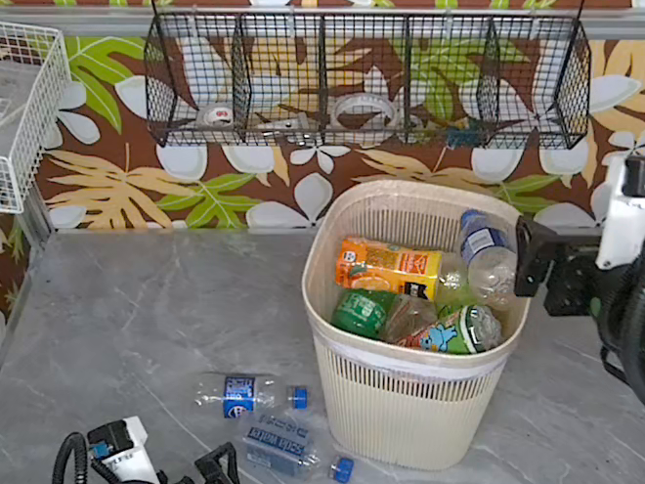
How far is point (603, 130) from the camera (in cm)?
110.3
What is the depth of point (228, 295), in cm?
113.9
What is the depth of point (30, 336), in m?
1.100
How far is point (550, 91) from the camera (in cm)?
100.6
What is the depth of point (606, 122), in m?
1.087
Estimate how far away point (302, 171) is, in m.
1.173
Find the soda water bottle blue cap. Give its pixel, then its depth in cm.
(280, 444), 92.0 cm
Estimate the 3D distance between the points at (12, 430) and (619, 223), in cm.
84.2
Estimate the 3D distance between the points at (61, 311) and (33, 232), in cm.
19.3
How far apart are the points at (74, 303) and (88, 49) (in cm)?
38.7
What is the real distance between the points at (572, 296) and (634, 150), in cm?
64.3
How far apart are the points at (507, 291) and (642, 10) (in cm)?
48.0
